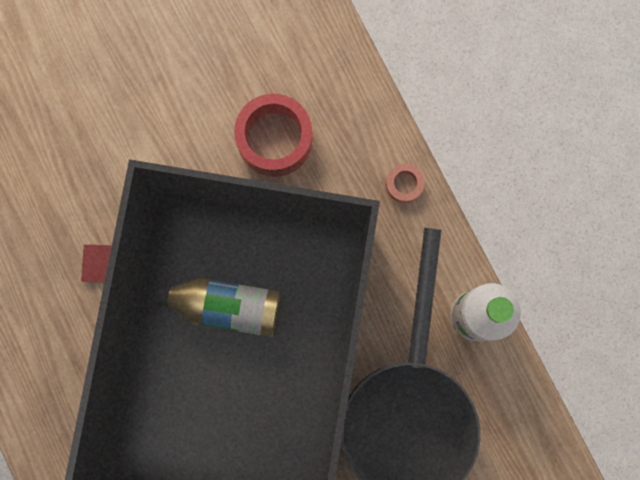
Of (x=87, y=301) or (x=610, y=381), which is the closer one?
(x=87, y=301)

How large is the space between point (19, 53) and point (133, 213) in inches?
13.32

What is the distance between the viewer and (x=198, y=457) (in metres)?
1.16

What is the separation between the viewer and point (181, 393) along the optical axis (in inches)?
46.10

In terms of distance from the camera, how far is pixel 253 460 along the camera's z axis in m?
1.16

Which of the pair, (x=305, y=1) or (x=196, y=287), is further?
(x=305, y=1)

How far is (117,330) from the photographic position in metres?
1.09

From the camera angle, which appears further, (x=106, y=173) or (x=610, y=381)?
(x=610, y=381)

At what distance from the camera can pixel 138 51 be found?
1.24m

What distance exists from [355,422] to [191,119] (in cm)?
46.9

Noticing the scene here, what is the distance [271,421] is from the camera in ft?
3.83

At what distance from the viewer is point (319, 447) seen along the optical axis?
1.16 m

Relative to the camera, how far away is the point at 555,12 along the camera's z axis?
222.5 centimetres

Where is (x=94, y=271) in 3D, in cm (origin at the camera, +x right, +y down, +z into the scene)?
(-30.2, 4.2, 118.5)

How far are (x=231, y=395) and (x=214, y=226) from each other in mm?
228

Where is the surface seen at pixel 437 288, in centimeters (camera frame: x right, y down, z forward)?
(15.9, 6.6, 119.4)

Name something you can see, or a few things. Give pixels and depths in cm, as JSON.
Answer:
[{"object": "pot", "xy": [412, 406], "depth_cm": 116.9}]

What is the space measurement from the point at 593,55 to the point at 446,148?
17.41 inches
